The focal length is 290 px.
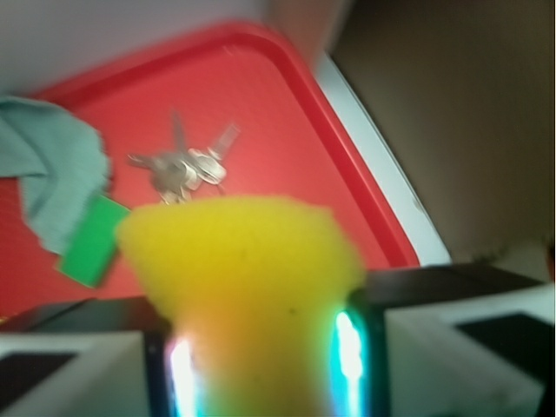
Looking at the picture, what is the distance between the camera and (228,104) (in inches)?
9.93

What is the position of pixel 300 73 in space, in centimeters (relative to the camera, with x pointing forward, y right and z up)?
(25.1, 3.2, 12.4)

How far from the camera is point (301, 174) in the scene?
24.6 cm

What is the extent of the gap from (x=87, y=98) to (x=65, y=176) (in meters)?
0.071

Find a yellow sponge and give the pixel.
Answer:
(239, 278)

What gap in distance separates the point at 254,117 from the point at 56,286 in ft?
0.678

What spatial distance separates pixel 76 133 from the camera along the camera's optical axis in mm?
220

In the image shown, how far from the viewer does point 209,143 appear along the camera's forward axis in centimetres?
24.2

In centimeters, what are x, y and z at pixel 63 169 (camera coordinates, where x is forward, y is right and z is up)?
(21.3, -15.5, 3.3)

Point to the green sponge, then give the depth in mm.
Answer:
(89, 252), 201 mm

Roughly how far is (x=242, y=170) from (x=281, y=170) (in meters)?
0.033

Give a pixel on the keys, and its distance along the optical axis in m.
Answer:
(181, 168), 0.232 m

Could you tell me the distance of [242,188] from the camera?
0.237 m

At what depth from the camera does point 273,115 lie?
25.5cm

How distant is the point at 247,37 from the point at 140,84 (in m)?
0.105

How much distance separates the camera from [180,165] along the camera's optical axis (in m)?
0.232

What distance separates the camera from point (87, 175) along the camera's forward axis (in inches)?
8.47
